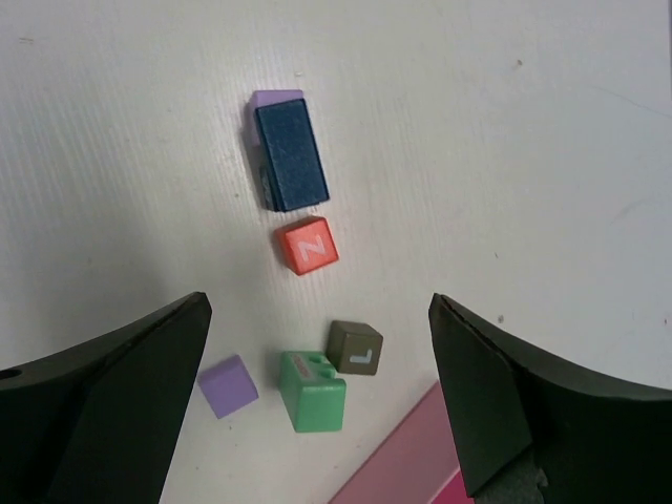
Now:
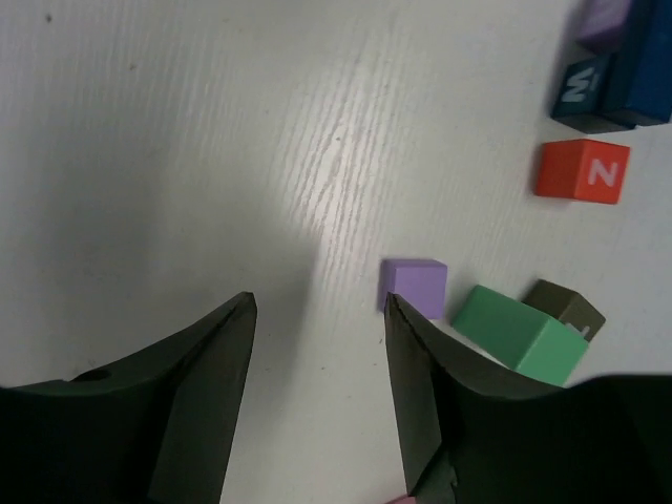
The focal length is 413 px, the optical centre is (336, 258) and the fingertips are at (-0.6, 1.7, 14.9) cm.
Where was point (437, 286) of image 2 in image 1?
[241, 383]
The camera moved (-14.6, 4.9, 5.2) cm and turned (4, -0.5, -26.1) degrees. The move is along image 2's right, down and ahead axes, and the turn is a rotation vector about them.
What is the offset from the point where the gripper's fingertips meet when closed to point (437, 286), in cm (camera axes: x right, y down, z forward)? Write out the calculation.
In image 1: (241, 383)
Lens distortion: small
With the camera's turn undone = (241, 383) rotated by (-4, 0.5, 26.1) degrees = (190, 359)
Parallax in x = 190 - 437 = -247 px
Pixels from centre = 190 - 336 = -146 px
Depth = (focal length · move right - pixels from centre · move ahead) / parallax = (413 · (-14.6) - (-146) · 5.2) / (-247) = (-6029.8 - (-759.2)) / (-247) = -5270.6 / (-247) = 21.3 cm
Right of the camera = (x - centre x) · depth / focal length = (437 - 336) · 21.3 / 413 = 5.2 cm
Down from the camera = (y - centre y) · depth / focal length = (286 - 258) · 21.3 / 413 = 1.4 cm
From the fingertips = (right, down, depth) - fingertips = (5.2, 1.4, 21.3) - (-0.6, 1.7, 14.9) = (5.8, -0.3, 6.4) cm
If I closed now, would that point be between the fingertips? no
